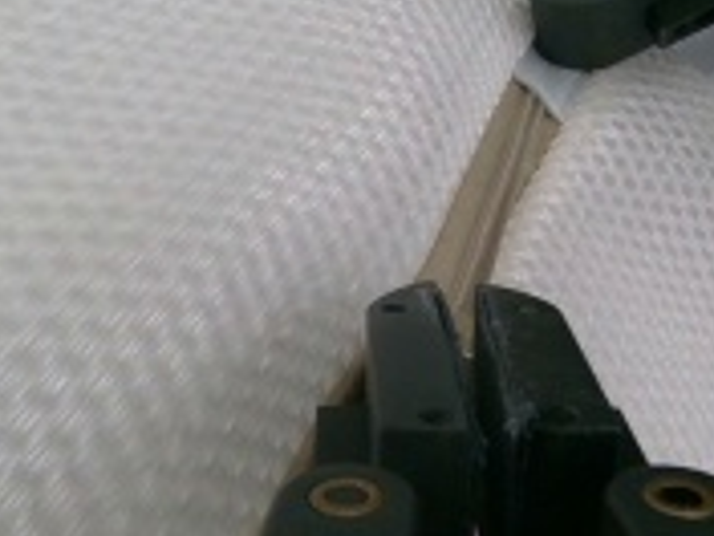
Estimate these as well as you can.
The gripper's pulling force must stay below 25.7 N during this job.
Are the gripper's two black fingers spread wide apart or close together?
The two fingers are close together, with only a narrow gap between their tips.
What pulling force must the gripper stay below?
25.7 N
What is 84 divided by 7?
84 divided by 7 is 12.
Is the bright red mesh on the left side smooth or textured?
The mesh on the left is white rather than red, and it is textured.
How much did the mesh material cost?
I can't tell the price of the mesh material from a photo.
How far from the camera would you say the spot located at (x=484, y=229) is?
The depth is 155mm.
